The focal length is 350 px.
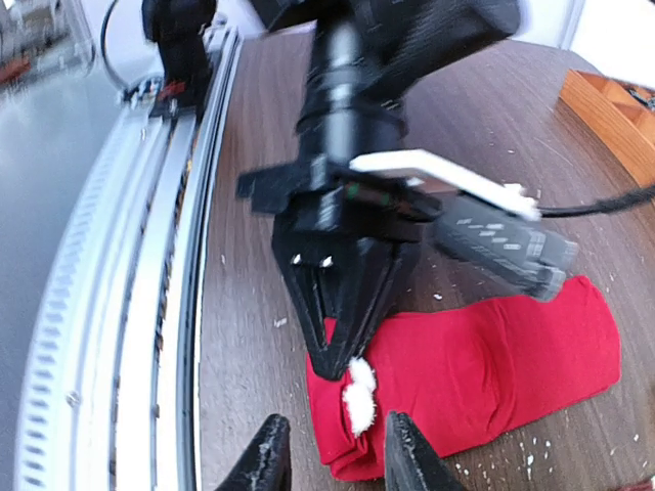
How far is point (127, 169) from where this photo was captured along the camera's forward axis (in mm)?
297

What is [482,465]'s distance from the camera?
0.499ft

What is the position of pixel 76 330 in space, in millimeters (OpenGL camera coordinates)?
(-181, -62, -195)

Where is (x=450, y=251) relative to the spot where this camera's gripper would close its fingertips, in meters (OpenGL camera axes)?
(0.043, 0.052, -0.034)

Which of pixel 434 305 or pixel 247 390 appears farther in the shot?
pixel 434 305

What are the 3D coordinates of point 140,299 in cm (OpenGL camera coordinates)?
(-13.3, -3.9, -21.5)

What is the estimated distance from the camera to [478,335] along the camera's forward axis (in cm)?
18.9

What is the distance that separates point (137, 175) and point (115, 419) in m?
0.22

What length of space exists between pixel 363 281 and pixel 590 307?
0.568 feet

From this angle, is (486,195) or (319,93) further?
(319,93)

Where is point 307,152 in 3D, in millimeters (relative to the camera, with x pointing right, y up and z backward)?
(-12, 44, -166)

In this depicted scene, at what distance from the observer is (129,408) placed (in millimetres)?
169

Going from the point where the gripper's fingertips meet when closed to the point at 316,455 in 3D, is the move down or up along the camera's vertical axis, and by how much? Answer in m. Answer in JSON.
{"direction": "down", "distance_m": 0.057}

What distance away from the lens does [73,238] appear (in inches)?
9.64

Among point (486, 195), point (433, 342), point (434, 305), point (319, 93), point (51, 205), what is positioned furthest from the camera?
point (51, 205)

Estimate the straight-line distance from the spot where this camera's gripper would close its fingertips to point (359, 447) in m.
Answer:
0.07

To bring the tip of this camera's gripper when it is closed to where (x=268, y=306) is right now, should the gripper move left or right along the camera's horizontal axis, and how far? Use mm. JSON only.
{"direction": "left", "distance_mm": 42}

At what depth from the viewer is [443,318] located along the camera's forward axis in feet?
0.65

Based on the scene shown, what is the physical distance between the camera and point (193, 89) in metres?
0.38

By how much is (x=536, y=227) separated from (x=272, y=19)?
161mm

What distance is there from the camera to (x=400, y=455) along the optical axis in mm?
73

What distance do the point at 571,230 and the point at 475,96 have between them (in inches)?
8.59

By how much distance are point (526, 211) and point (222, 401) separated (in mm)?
178

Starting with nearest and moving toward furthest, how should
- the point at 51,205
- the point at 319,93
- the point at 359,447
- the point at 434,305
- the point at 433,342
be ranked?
the point at 359,447 < the point at 319,93 < the point at 433,342 < the point at 434,305 < the point at 51,205

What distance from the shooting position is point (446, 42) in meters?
0.12
